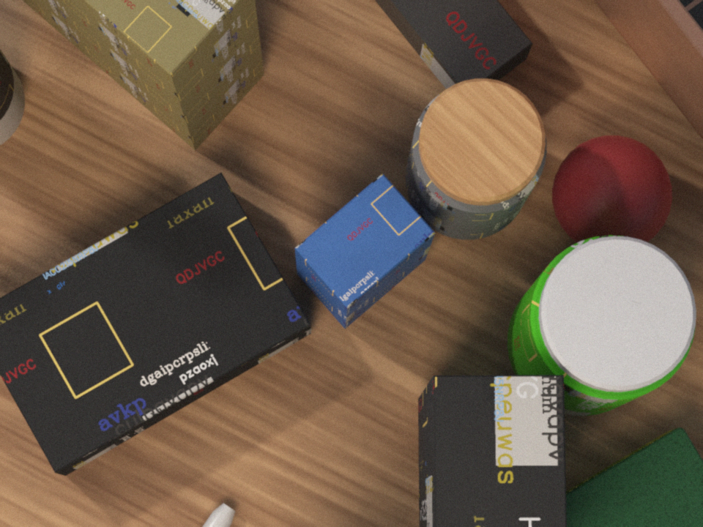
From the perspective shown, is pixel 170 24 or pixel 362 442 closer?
pixel 170 24

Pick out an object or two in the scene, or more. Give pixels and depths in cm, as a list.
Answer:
- ball (611,190): 103.4 cm
- jar (475,158): 98.6 cm

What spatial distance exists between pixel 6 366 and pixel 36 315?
0.032m

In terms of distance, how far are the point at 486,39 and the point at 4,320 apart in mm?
311

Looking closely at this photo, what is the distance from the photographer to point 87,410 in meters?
1.034

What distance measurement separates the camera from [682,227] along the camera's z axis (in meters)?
1.099

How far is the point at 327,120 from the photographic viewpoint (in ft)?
3.626

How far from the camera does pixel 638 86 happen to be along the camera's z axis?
1111mm

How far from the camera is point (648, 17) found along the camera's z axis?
974 millimetres

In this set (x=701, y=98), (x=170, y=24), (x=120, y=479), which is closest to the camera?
(x=170, y=24)

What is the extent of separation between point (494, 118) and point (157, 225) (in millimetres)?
198

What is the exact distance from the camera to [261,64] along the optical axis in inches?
42.47

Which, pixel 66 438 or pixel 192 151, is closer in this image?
pixel 66 438

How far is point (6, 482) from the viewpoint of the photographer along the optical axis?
1.072m

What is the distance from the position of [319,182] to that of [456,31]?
11.7 cm

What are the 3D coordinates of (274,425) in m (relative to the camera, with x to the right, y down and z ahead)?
(-0.044, 0.092, 1.079)

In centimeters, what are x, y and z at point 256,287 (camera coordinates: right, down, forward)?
(-5.2, 1.3, 104.5)

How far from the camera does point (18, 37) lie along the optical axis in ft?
3.641
